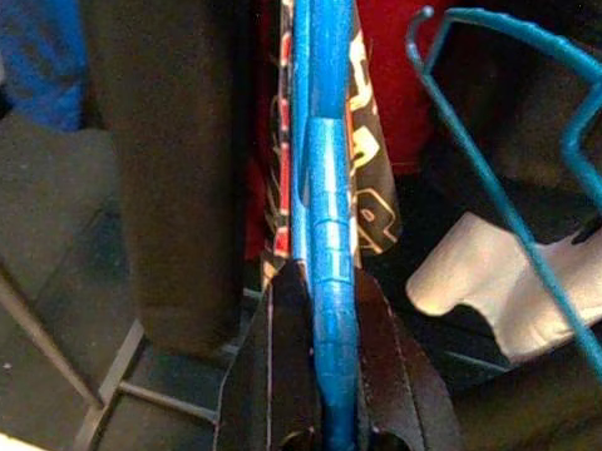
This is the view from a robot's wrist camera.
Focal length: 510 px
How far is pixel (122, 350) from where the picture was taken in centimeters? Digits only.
81.1

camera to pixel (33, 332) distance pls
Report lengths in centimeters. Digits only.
49.0

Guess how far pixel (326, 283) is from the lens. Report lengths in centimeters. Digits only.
7.7

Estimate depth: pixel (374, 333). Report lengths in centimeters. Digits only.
8.1

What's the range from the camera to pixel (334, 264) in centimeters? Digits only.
7.8

